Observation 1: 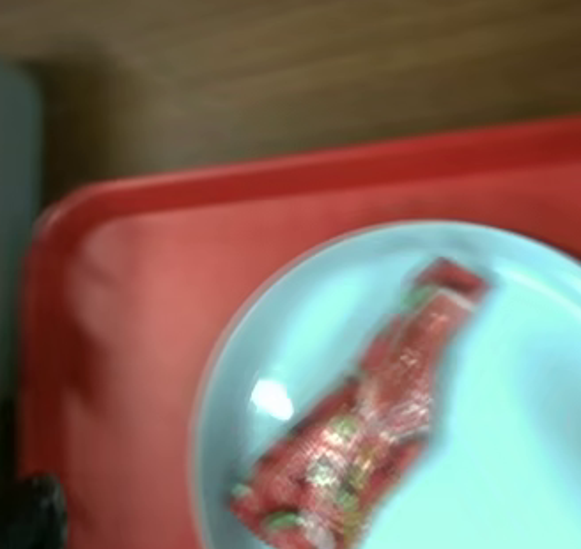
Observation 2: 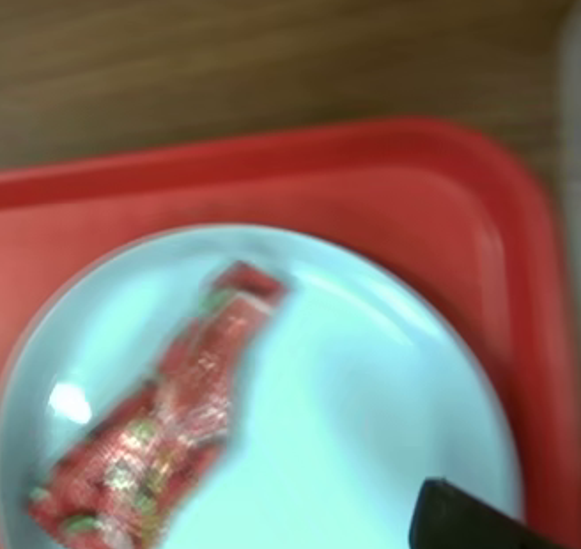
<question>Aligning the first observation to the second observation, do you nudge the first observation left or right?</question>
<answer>left</answer>
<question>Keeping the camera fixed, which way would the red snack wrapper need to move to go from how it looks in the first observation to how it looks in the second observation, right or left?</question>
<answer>left</answer>
